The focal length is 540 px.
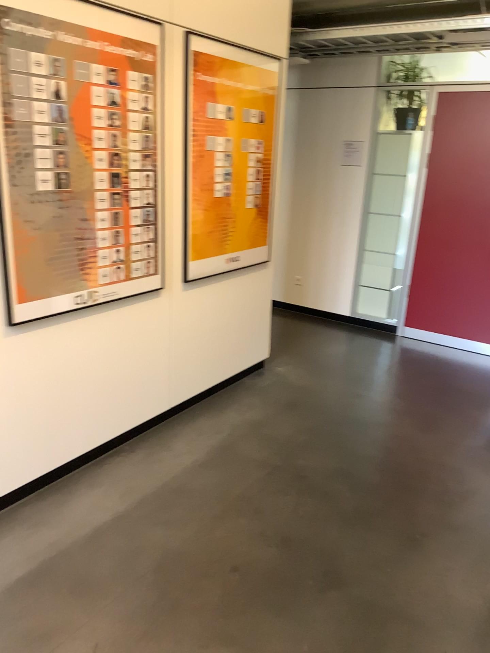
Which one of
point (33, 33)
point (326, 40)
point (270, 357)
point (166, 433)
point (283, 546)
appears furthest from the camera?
point (270, 357)

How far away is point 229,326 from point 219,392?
0.46 metres

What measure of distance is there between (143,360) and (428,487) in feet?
5.41

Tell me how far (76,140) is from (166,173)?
0.59m

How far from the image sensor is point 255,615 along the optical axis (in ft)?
6.38

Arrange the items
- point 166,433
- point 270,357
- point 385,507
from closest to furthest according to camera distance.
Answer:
point 385,507 → point 166,433 → point 270,357

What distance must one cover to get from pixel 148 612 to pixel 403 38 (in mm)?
3470

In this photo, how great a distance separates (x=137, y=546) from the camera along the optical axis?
2.24 meters

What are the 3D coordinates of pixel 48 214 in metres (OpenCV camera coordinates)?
(-0.82, -0.44, 2.28)

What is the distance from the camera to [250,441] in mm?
3111

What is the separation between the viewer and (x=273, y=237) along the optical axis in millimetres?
4996

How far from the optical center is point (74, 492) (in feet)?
8.41

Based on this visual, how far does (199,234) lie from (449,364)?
240 cm

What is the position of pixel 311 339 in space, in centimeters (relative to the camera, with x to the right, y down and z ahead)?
(60, 18, 482)

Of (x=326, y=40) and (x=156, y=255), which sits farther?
(x=326, y=40)

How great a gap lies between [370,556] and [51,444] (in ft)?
5.01

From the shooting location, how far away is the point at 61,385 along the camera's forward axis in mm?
2570

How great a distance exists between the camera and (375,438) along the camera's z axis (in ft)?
10.5

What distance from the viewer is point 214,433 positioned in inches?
125

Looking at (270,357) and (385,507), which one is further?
(270,357)

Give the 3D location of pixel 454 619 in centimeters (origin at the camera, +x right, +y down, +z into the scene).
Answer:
(76, 108, 196)

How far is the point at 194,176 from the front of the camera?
120 inches

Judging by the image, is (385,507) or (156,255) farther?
(156,255)
